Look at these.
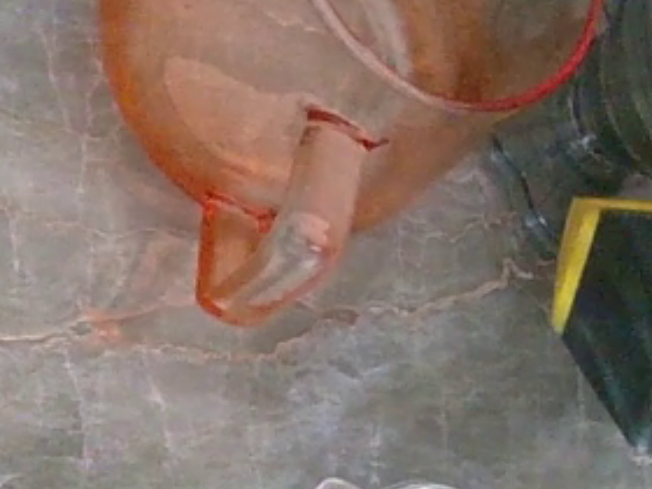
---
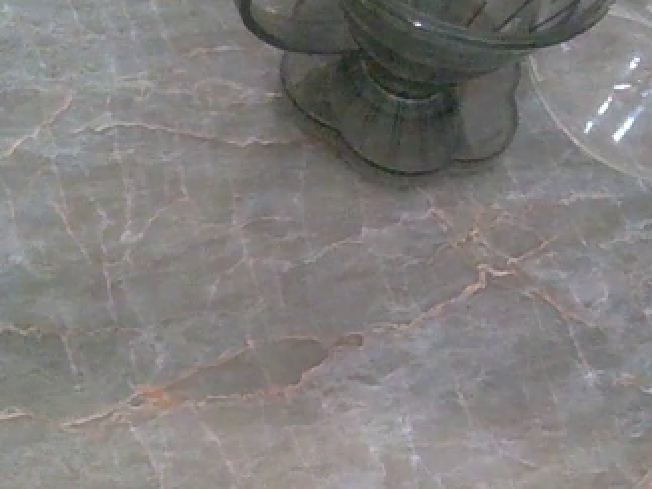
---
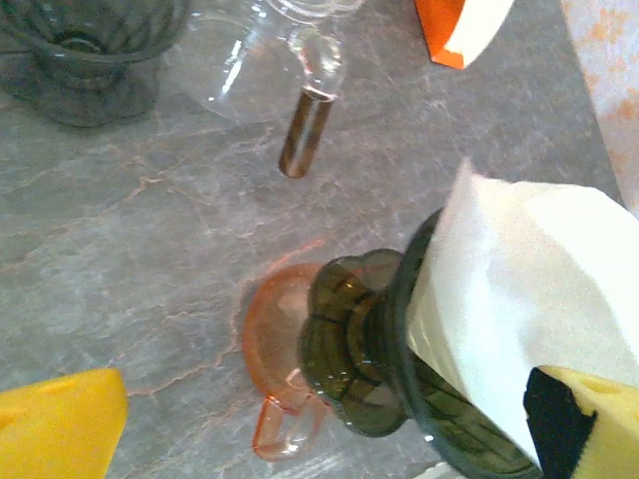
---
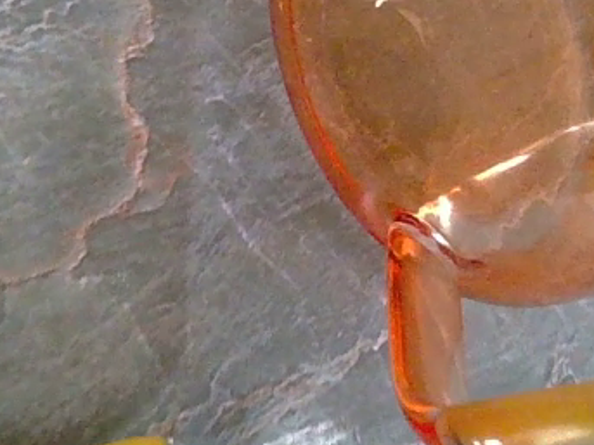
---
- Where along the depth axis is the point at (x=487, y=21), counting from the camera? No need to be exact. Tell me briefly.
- Depth: 145 millimetres.
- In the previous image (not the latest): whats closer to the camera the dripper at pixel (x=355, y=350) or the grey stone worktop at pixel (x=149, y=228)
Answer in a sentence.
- That would be the dripper.
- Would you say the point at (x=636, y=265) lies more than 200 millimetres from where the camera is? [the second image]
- Yes
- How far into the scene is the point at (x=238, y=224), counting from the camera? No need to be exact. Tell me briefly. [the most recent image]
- 111 millimetres, roughly.
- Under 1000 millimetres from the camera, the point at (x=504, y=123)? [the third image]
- Yes
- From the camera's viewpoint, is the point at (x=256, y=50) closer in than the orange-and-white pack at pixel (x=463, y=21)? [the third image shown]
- Yes
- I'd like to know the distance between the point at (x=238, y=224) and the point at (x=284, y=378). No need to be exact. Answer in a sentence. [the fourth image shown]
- It's about 27 millimetres.
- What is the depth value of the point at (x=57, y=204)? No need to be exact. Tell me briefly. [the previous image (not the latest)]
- Looks like 237 millimetres.
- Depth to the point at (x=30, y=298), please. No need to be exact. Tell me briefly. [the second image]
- Somewhere near 250 millimetres.
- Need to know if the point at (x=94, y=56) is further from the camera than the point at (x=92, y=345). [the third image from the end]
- Yes
